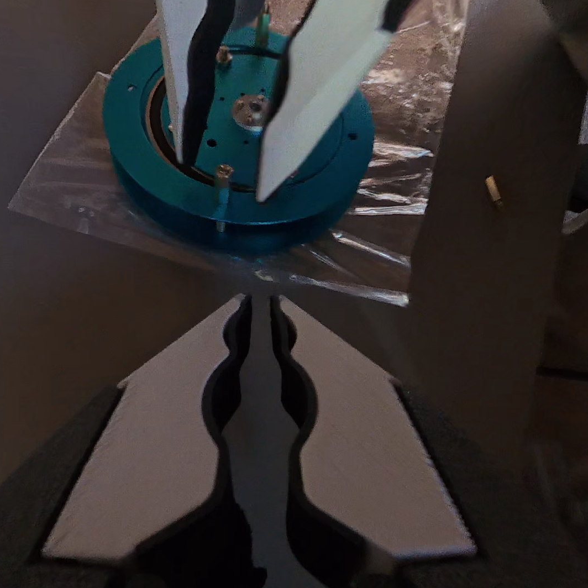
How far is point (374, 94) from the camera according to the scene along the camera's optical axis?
0.270m

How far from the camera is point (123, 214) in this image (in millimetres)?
199

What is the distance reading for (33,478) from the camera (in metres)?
0.068

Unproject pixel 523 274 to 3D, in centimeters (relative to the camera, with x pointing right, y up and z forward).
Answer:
(10.9, 0.6, 22.5)

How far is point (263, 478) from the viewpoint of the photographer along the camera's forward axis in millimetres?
154

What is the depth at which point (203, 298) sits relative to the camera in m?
0.186

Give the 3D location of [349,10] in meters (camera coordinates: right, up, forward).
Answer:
(0.014, 0.073, 0.129)

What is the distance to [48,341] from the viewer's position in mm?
164

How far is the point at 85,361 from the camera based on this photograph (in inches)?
6.42

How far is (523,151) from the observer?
27.0 cm

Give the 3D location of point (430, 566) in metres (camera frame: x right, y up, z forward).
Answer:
(0.019, -0.039, 0.060)

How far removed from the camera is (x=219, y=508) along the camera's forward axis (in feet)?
0.215
